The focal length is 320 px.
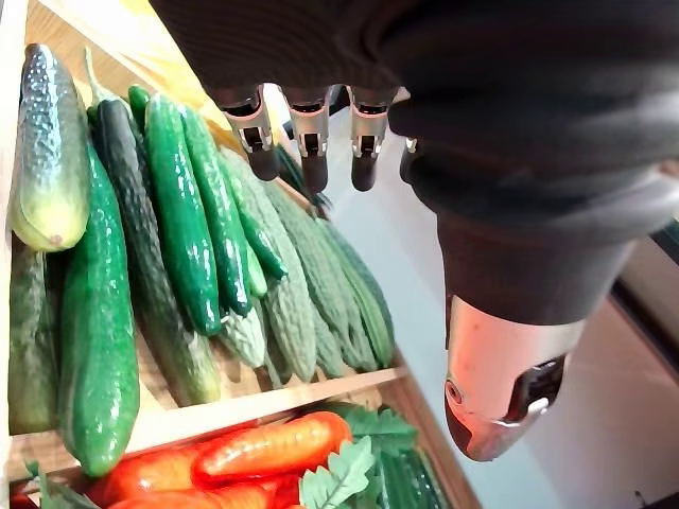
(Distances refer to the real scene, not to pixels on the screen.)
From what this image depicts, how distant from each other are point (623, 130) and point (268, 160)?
0.16 metres

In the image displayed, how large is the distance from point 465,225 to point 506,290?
0.058ft

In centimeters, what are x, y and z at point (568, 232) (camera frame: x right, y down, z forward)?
(3.8, -0.5, 5.5)

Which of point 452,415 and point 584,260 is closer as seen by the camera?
point 584,260

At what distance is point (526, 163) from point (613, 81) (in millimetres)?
14

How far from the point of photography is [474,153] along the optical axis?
0.06 metres

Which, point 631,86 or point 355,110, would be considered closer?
point 631,86

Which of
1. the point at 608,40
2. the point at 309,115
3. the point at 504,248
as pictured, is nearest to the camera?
the point at 608,40

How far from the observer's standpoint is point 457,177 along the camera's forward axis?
62 millimetres

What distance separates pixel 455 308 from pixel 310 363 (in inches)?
13.36

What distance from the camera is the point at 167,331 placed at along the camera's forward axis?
9.52 inches

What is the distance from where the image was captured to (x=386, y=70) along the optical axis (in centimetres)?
6.3

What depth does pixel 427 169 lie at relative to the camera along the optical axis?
0.220ft

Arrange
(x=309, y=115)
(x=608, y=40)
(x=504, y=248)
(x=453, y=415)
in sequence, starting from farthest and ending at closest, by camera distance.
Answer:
(x=309, y=115)
(x=453, y=415)
(x=504, y=248)
(x=608, y=40)

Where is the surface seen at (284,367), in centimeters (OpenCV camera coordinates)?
(-7.5, 12.3, 38.3)

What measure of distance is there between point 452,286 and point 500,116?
4.2 centimetres

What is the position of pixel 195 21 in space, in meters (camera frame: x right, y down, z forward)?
(-0.032, -0.050, 0.067)

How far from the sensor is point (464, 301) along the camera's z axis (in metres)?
0.08

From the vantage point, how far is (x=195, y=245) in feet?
0.84

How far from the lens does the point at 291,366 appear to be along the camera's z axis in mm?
381

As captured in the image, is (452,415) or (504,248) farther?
(452,415)

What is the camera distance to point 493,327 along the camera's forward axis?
3.04 inches
